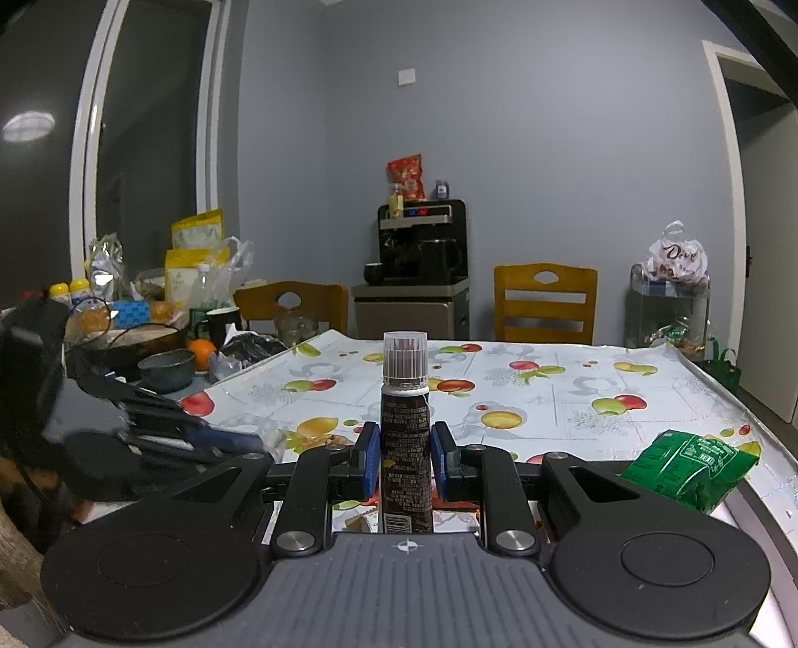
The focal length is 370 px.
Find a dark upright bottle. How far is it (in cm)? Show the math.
Position in the image: (405, 449)
Edges: (380, 432), (429, 432)
Size in pixels = 429 - 380 = 49 px
Actual size ≈ 1.7 cm
Distance from the camera = focal length · actual size / size in pixels = 370 · 1.7 / 49 = 12.8 cm
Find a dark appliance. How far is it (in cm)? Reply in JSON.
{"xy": [417, 250], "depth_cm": 157.0}
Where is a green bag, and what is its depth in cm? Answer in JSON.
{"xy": [689, 466], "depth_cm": 20.0}
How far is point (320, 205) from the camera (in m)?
1.748
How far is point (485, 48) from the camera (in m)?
1.348
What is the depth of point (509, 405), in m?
0.517
